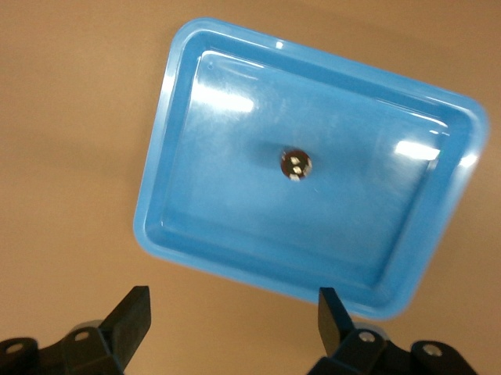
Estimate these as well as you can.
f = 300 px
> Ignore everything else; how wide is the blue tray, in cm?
33.2 cm.
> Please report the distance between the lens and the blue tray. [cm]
34.0 cm.
